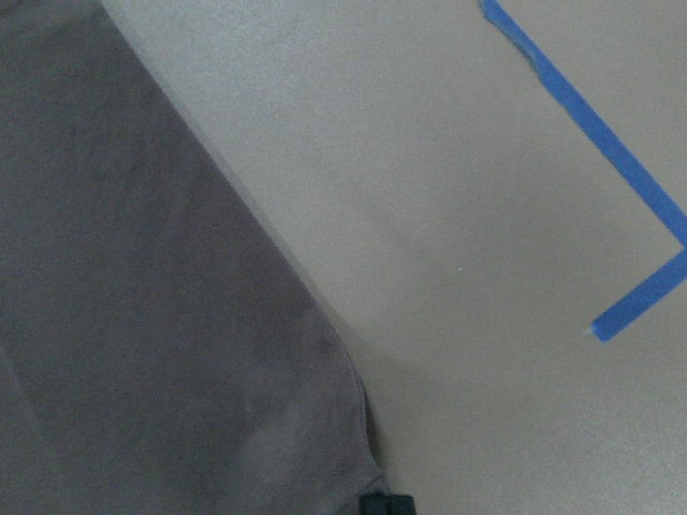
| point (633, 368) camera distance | 210 mm |
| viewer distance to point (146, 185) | 232 mm |
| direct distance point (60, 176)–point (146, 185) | 42 mm |
